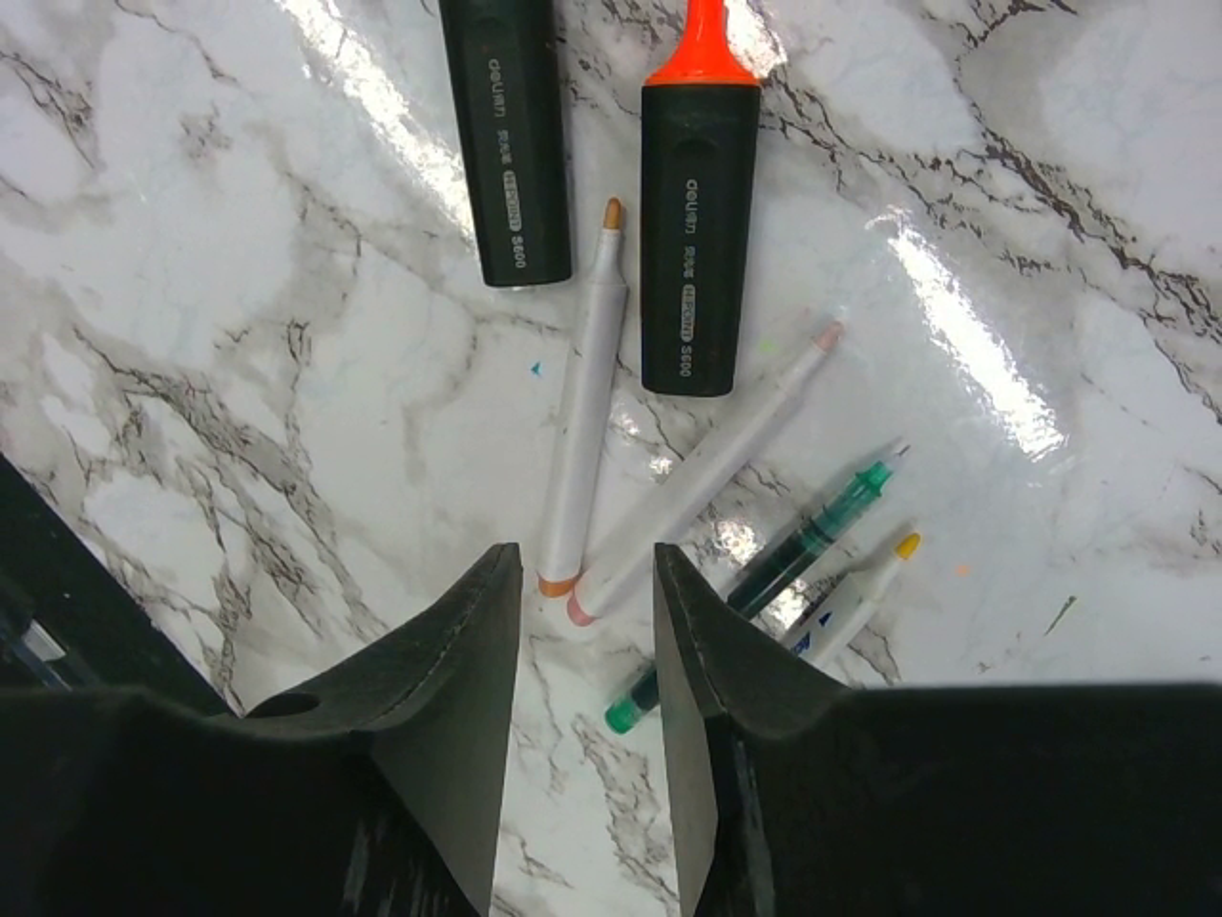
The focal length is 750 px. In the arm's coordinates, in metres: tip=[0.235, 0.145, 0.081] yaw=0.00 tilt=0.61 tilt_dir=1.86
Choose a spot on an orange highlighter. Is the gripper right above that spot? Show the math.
Orange highlighter: at (701, 100)
Going straight down, the gripper lands at: (641, 464)
Gap right in the image: about 0.017 m
Gap up in the image: about 0.091 m
Image right, in the arm's axes = (cos(yaw), sin(yaw)) = (cos(0.00), sin(0.00)) = (1.000, 0.000)
Image up, in the arm's axes = (-sin(yaw), cos(yaw)) = (0.000, 1.000)
Move = gap right * image right + gap up * image up = 0.017 * (1.000, 0.000) + 0.091 * (0.000, 1.000) = (0.017, 0.091) m
New position = tip + move = (0.235, 0.145) + (0.017, 0.091) = (0.252, 0.236) m
Length of the move = sqrt(0.017^2 + 0.091^2) = 0.093 m
Lined up (within 0.02 m)? 0.093 >= 0.02, so no
